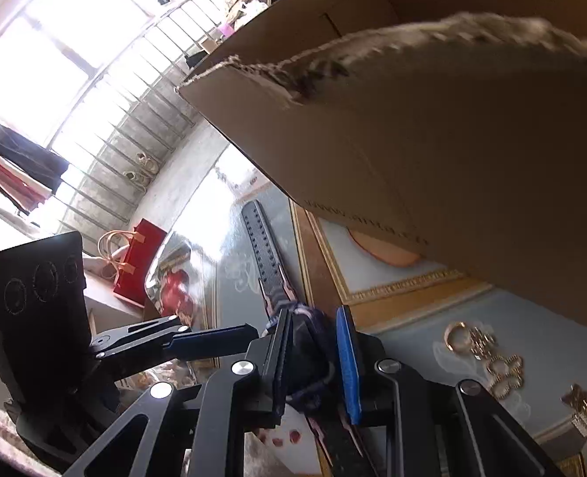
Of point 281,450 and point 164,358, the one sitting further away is point 164,358.
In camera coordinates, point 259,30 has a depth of 12.5 centimeters.
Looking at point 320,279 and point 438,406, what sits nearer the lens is point 438,406.
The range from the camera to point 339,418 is 10.6 centimeters.
